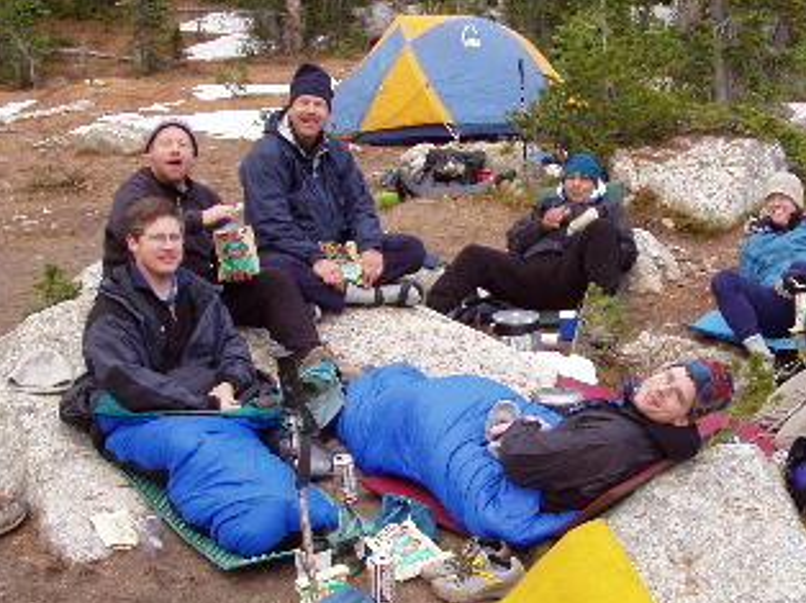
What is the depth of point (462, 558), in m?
4.40
